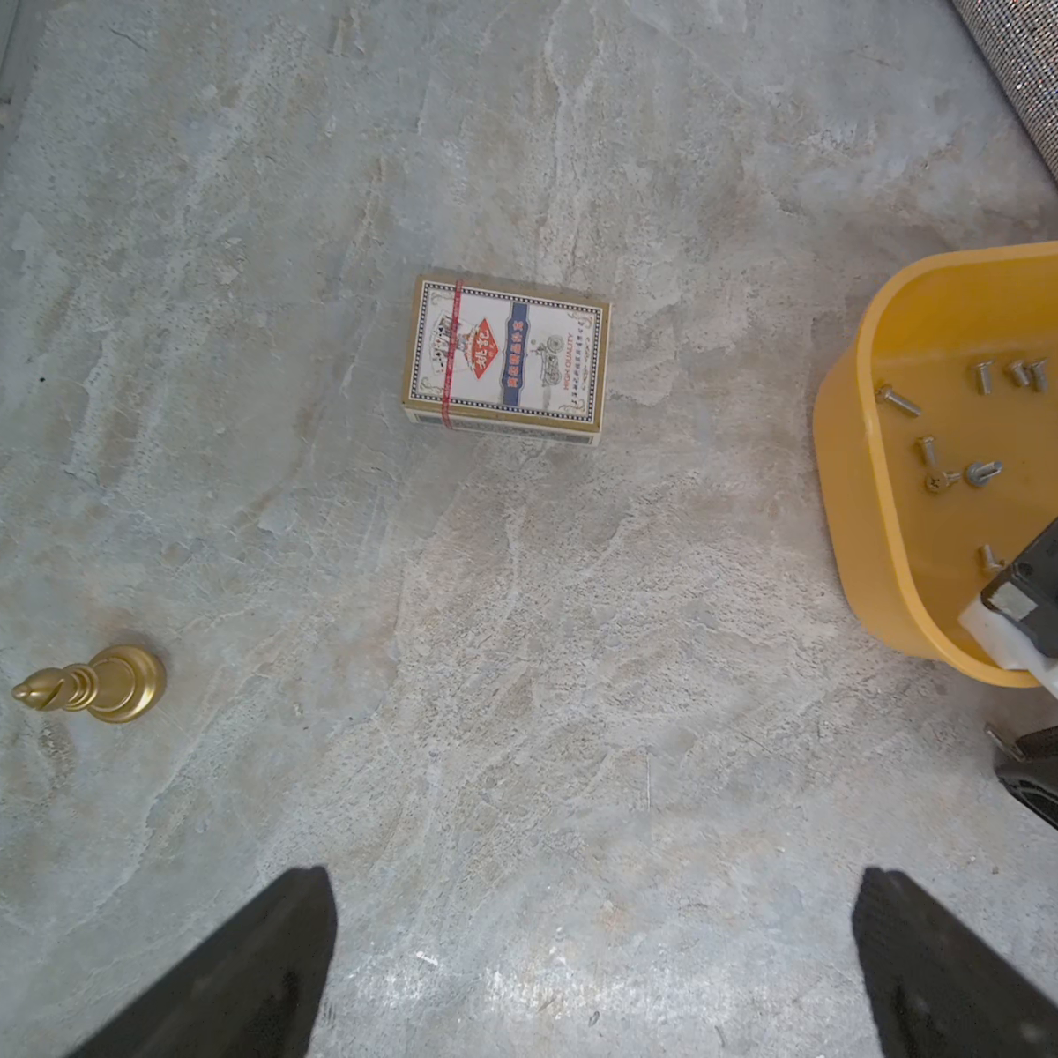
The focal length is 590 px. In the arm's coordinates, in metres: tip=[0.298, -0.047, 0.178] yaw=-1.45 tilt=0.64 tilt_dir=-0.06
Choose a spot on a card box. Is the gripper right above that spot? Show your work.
Card box: pixel (505, 362)
Spot straight below the gripper: (551, 742)
Offset right in the picture ≈ -0.023 m
Offset up in the picture ≈ 0.153 m
Picture right, in the arm's axes = (cos(yaw), sin(yaw)) = (cos(-1.45), sin(-1.45)) = (0.121, -0.993)
Picture up, in the arm's axes = (-sin(yaw), cos(yaw)) = (0.993, 0.121)
Move = offset right × picture right + offset up × picture up = -0.023 × (0.121, -0.993) + 0.153 × (0.993, 0.121) = (0.149, 0.041) m
Target = tip + move = (0.298, -0.047) + (0.149, 0.041) = (0.447, -0.006) m
Length of the move = √(0.149² + 0.041²) = 0.155 m
Lined up (within 0.02 m)? 0.155 ≥ 0.02, so no
